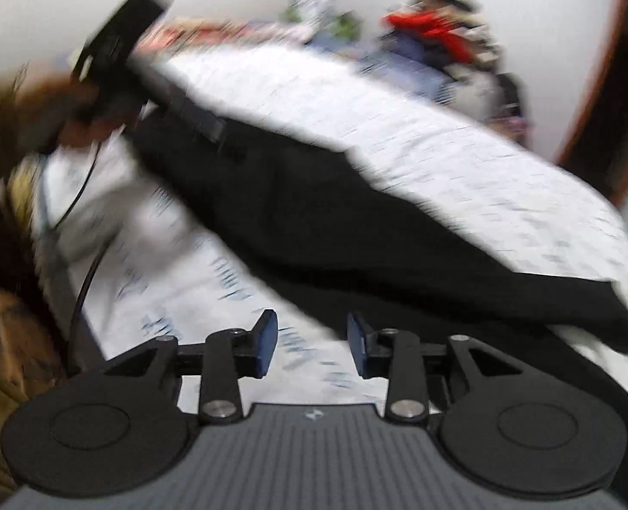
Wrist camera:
Input: Please compare the surface at (x=559, y=63) and the surface at (x=185, y=97) and say which is nearer to the camera.
Output: the surface at (x=185, y=97)
Input: Let me know the depth of the surface at (x=190, y=65).
Output: 735 mm
Input: Estimate, in the real 3D scene, the distance from the surface at (x=280, y=222) to the surface at (x=190, y=65).
Output: 721 mm
Input: Quick check: how far is the surface at (x=354, y=225) from the surface at (x=559, y=63)?
Output: 2736 mm
Input: What's the 3D distance the surface at (x=416, y=279) to the surface at (x=185, y=97)?
Output: 246 mm
